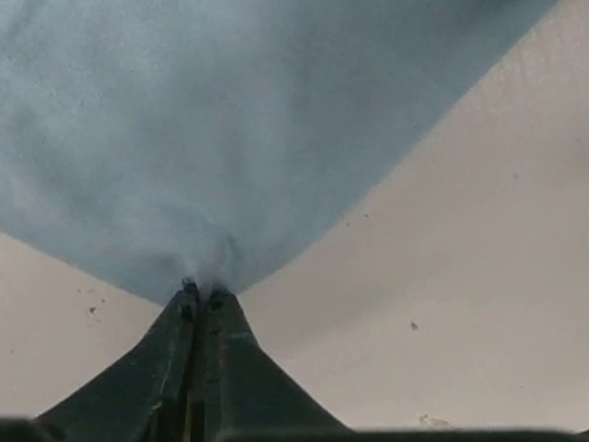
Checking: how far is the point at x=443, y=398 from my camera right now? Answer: About 171 millimeters.
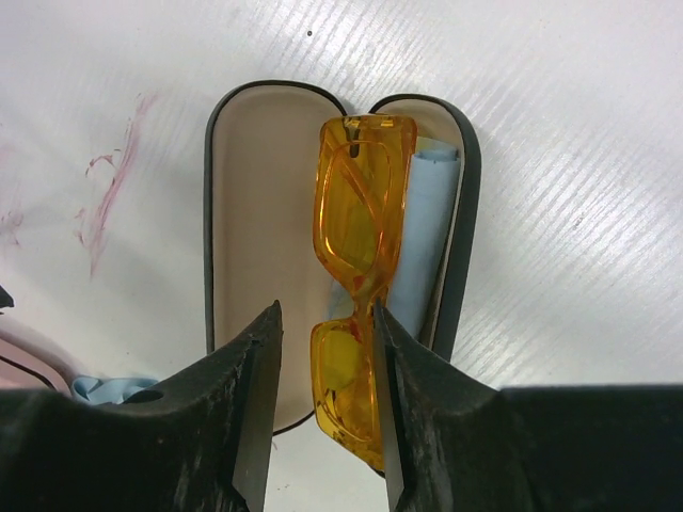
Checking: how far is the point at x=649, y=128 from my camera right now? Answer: About 155 millimeters.
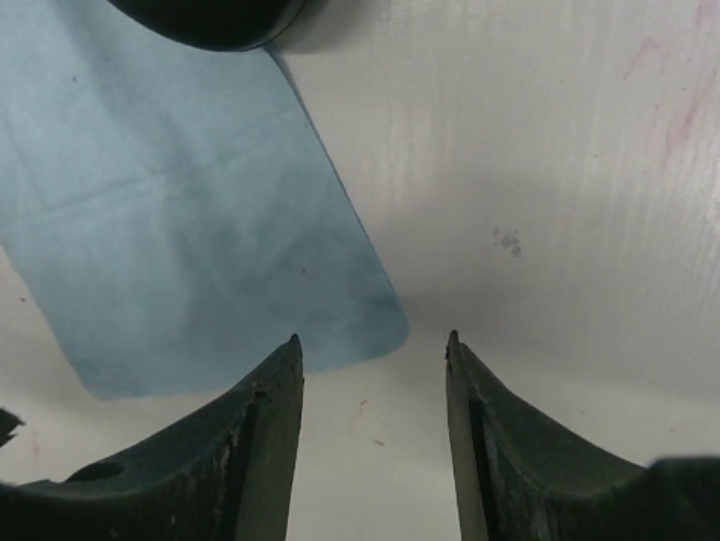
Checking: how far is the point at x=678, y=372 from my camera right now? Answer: About 148 millimeters.
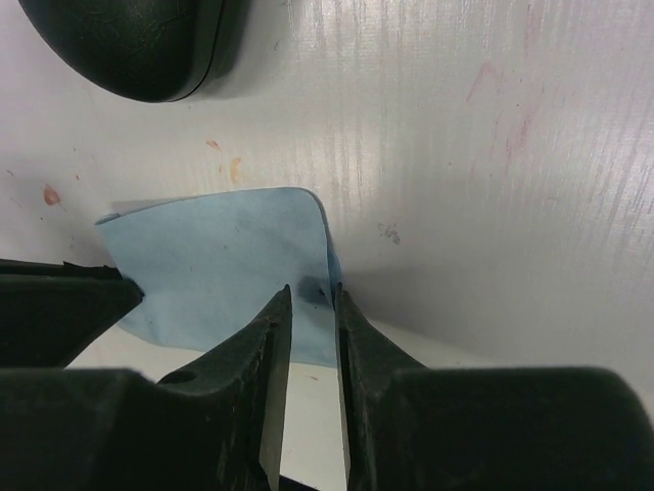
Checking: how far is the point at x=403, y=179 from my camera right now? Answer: About 122 millimeters.
